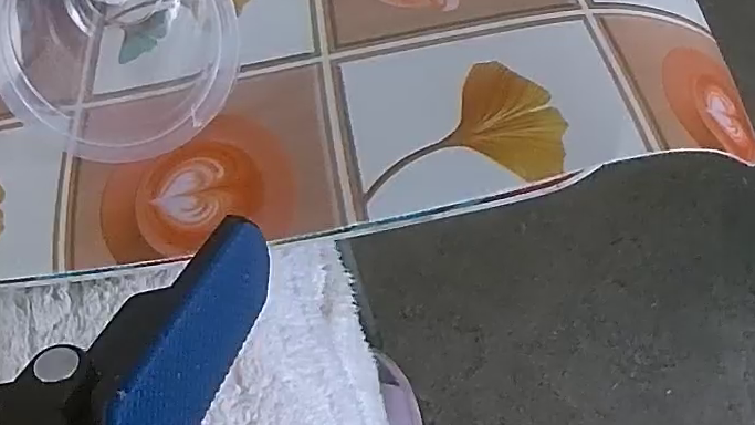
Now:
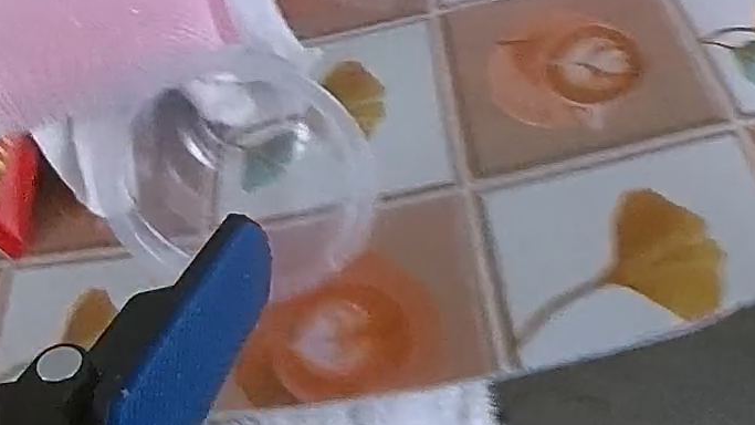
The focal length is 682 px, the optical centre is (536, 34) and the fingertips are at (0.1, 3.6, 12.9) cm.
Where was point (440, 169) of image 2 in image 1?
[302, 42]
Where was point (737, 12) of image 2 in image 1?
out of view
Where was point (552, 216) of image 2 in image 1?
[403, 83]
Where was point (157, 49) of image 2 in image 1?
out of view
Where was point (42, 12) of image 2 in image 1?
out of view
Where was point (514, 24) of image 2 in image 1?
out of view
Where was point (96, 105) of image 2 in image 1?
out of view
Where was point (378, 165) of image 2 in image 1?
[244, 36]
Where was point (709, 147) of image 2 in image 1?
[557, 28]
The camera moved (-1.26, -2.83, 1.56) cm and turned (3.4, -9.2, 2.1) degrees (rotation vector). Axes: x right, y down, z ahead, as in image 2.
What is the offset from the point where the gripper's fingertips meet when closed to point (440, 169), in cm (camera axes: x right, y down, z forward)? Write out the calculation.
Match in image 1: (302, 42)
Lens distortion: small
Corrected for the turn = (302, 42) rotated by (-3.4, 9.2, -2.1) degrees = (420, 88)
Parallax in y = 88 - 169 = -81 px
Pixels from centre = 88 - 34 = 54 px
Depth = (focal length · move down - pixels from centre · move ahead) / parallax = (682 · (-2.83) - 54 · 1.56) / (-81) = (-1930.06 - 84.24) / (-81) = -2014.3 / (-81) = 24.9 cm
Right of the camera = (x - centre x) · depth / focal length = (440 - 536) · 24.9 / 682 = -3.5 cm
Down from the camera = (y - centre y) · depth / focal length = (169 - 34) · 24.9 / 682 = 4.9 cm
Offset = (right, down, depth) - fingertips = (-3.5, 4.9, 24.9) - (0.1, 3.6, 12.9) = (-3.6, 1.3, 12.0) cm
Would closing now pinch that exact spot? no
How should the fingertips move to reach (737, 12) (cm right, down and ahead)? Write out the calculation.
Match in image 1: out of view, so can't triangulate
Depth by eye ≈ 29.8 cm
Right of the camera ≈ 9.1 cm
Down from the camera ≈ -1.0 cm
Offset = (right, down, depth) - fingertips = (9.1, -1.0, 29.8) - (0.1, 3.6, 12.9) = (9.0, -4.6, 16.9) cm
Would closing now pinch that exact spot? no
